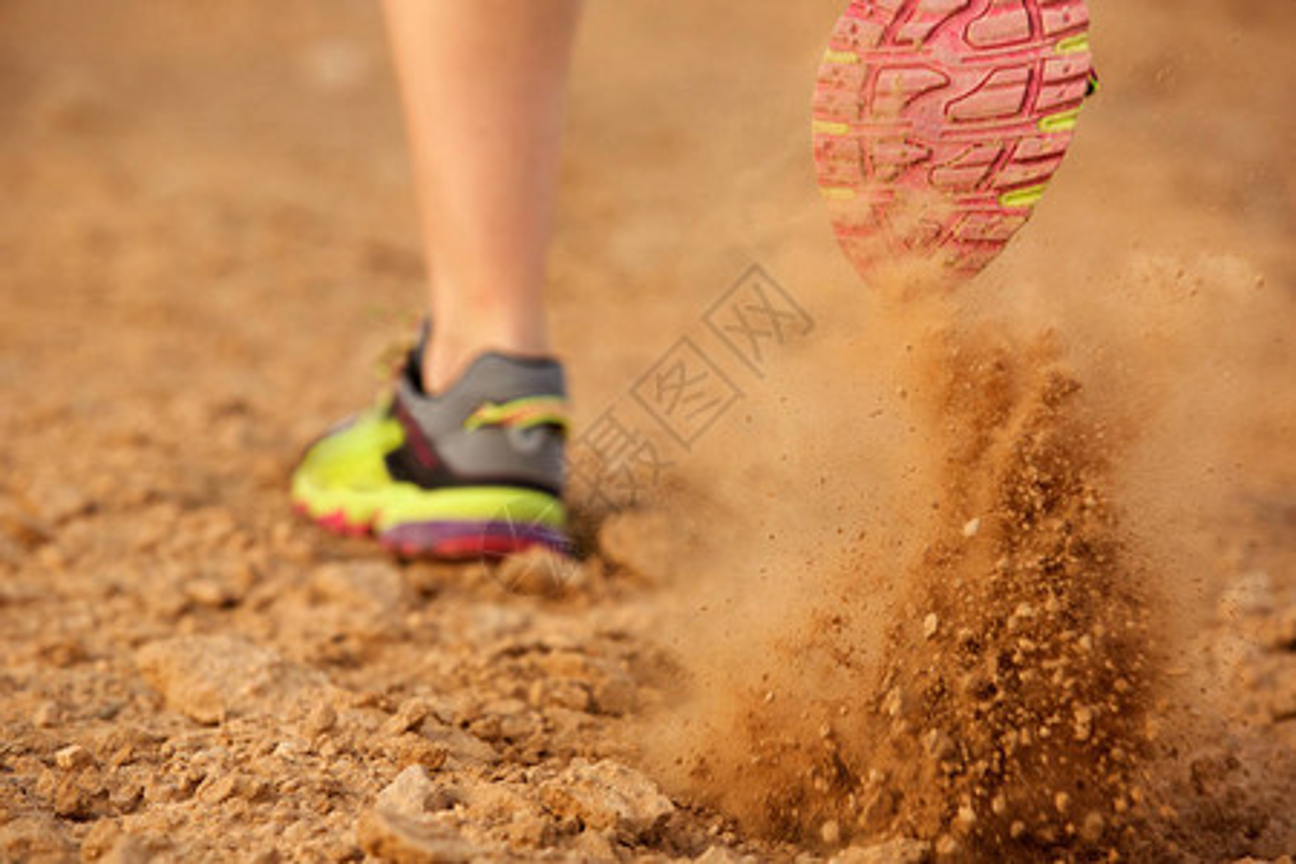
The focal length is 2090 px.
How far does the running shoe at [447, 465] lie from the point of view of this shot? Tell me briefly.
Approximately 1.27 metres.
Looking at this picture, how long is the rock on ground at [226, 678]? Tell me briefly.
It's about 0.10 metres long.
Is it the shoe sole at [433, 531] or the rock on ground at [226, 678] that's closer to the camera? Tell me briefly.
The rock on ground is nearer the lens.
